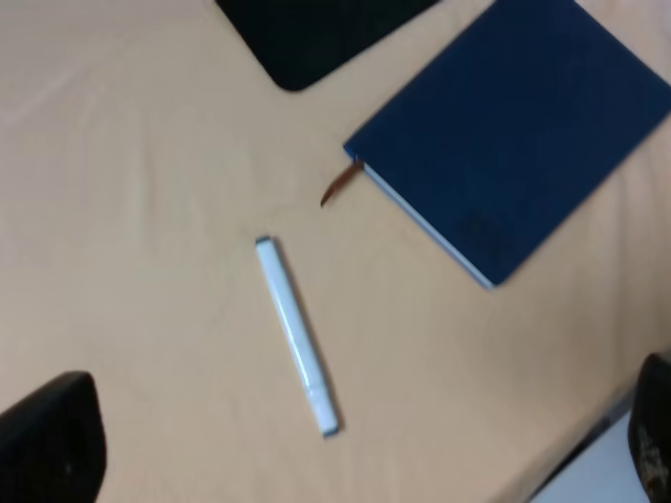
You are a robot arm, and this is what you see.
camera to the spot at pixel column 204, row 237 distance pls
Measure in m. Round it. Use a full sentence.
The distance between the lens and the spot at pixel column 204, row 237 is 0.48 m.
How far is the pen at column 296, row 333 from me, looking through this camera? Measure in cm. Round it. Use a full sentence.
The depth of the pen at column 296, row 333 is 46 cm.
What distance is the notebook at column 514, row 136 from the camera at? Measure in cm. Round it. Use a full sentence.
The notebook at column 514, row 136 has a depth from the camera of 49 cm.
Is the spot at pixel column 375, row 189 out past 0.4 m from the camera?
yes
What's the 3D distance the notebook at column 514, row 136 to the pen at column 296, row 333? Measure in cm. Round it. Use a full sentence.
Going straight from the notebook at column 514, row 136 to the pen at column 296, row 333 covers 22 cm.
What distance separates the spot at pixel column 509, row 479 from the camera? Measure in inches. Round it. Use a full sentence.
From where the picture was taken, the spot at pixel column 509, row 479 is about 18 in away.
